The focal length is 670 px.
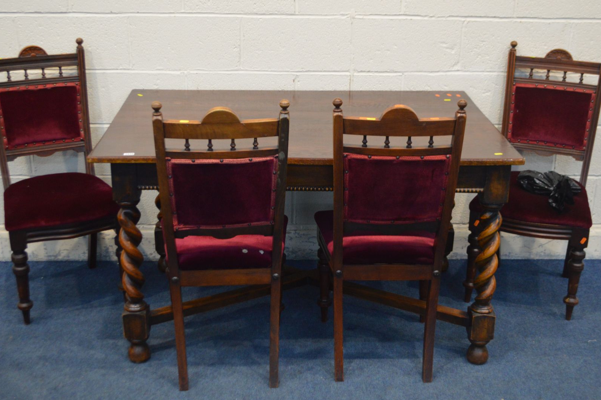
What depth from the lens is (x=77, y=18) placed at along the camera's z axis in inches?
113

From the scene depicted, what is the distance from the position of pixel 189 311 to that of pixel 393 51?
1.45m

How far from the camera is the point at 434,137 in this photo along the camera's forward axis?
7.73 feet

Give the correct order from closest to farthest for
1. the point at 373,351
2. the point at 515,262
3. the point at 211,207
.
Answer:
the point at 211,207, the point at 373,351, the point at 515,262

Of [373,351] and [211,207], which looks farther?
[373,351]

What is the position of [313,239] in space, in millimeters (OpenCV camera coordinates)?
(64, 192, 3256)

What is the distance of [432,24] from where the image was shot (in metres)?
2.94

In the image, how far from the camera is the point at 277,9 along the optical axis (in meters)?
2.89

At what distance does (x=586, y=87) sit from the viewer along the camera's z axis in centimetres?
281

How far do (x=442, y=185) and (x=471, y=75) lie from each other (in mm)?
1099

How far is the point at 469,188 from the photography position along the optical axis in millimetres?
2258

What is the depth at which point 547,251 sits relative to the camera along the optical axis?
3306mm

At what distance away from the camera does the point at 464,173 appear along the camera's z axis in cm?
224

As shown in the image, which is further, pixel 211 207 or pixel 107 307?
pixel 107 307

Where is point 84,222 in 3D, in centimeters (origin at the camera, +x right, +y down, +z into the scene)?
(-84, 9, 260)

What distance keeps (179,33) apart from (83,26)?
0.41 m

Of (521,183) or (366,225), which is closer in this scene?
(366,225)

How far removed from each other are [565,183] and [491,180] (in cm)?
63

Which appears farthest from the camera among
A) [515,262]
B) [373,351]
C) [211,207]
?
[515,262]

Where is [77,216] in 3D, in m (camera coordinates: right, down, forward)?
(-0.86, 0.07, 2.58)

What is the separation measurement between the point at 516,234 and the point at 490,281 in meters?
0.72

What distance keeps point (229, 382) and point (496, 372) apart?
0.96 meters

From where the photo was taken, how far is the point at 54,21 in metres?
2.87
